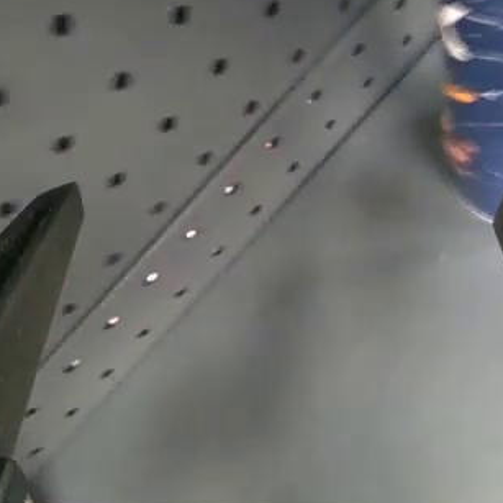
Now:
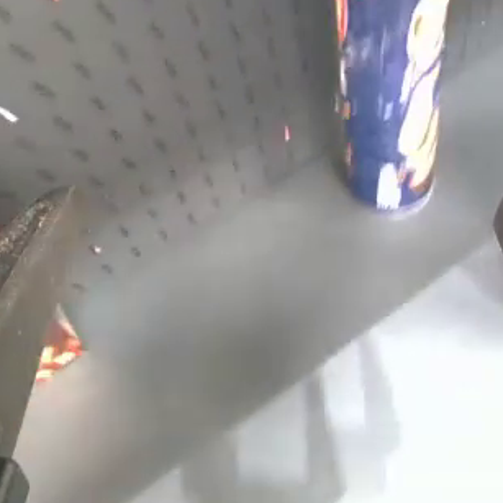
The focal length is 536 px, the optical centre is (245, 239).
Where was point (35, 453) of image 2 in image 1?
out of view
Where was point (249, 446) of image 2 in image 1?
out of view
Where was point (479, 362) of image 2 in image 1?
out of view
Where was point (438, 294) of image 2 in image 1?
out of view
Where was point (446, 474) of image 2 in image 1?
out of view
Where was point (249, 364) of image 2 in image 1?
out of view
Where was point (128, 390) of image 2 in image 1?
out of view
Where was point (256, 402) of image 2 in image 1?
out of view
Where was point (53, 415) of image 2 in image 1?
out of view
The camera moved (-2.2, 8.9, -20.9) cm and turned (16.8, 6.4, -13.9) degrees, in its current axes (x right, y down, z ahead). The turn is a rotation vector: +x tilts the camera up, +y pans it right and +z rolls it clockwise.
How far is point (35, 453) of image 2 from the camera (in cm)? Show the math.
In image 1: out of view, so can't triangulate
Depth by eye ~ 33.6 cm
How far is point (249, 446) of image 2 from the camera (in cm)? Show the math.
In image 1: out of view, so can't triangulate
Depth by eye ~ 31.6 cm
